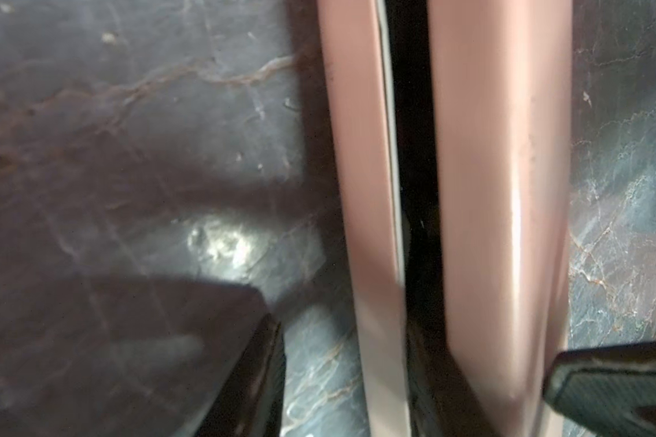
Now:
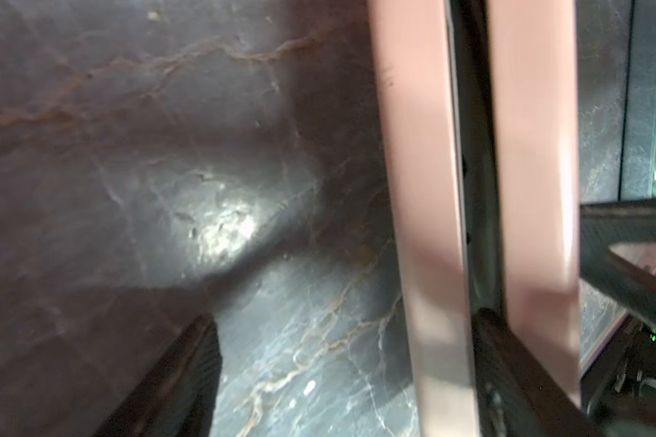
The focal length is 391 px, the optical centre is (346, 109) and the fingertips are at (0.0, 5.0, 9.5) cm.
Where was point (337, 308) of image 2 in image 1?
[337, 354]
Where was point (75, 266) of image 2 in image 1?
[21, 330]
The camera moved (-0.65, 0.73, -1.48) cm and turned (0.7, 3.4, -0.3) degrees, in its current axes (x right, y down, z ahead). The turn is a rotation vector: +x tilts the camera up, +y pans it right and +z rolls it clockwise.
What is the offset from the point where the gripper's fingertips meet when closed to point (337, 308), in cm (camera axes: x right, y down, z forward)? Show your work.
Same point in image 1: (337, 354)
Lens distortion: small
Without the rotation = (337, 354) rotated by (-0.7, -3.4, 0.3) degrees = (312, 361)
Disparity in y = 361 - 308 = 53 px
Pixels from centre = 361 - 109 = 252 px
Depth = (focal length · move down - pixels from centre · move ahead) / disparity = (391 · 0.73 - 252 · (-1.48)) / 53 = (285.43 - (-372.96)) / 53 = 658.39 / 53 = 12.4 cm
Right of the camera ≈ -0.3 cm
Down from the camera ≈ 5.9 cm
Offset = (right, down, depth) - fingertips = (-0.3, 5.9, 12.4) - (0.0, 5.0, 9.5) = (-0.3, 0.9, 2.9) cm
Would closing now pinch that exact spot? no
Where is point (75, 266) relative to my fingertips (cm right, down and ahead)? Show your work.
Same point in image 1: (21, 330)
Lens distortion: small
Without the rotation = (21, 330) rotated by (-0.7, -3.4, 0.3) degrees = (-24, 347)
Disparity in x = -24 - 75 = -99 px
Pixels from centre = -24 - 346 = -370 px
Depth = (focal length · move right - pixels from centre · move ahead) / disparity = (391 · (-0.65) - (-370) · (-1.48)) / (-99) = (-254.15 - 547.6) / (-99) = -801.75 / (-99) = 8.1 cm
Right of the camera ≈ -5.6 cm
Down from the camera ≈ 3.1 cm
Offset = (right, down, depth) - fingertips = (-5.6, 3.1, 8.1) - (0.0, 5.0, 9.5) = (-5.6, -1.9, -1.4) cm
Would closing now pinch that exact spot? no
